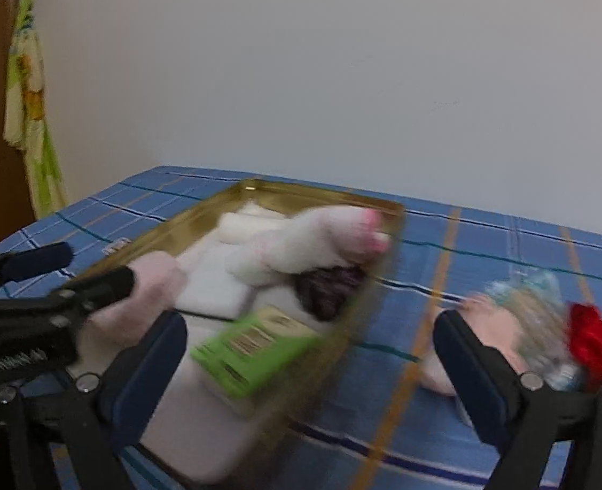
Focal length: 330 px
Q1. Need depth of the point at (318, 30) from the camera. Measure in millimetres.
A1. 366

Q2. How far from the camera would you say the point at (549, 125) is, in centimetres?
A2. 31.5

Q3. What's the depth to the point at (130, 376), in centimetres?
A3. 7.6

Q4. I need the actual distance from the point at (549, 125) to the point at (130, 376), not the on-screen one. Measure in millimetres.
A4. 473

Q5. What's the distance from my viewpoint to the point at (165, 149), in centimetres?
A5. 62.4

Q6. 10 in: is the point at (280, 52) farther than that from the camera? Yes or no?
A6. Yes.

